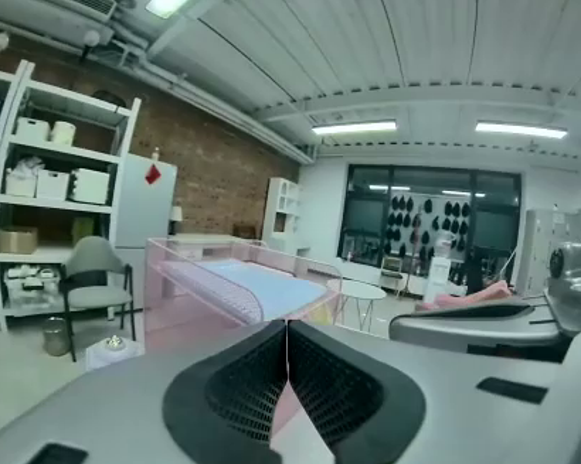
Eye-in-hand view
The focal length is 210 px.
lens-to-point at (140, 174) distance ... 1.69 meters
the point at (465, 105) compared to the point at (474, 225), nearer ... the point at (465, 105)
depth reading for the point at (354, 89) ... 2.38 meters
depth diff the point at (383, 270) - the point at (170, 68) ... 1.76 meters
distance from camera to the point at (345, 203) ... 4.65 meters
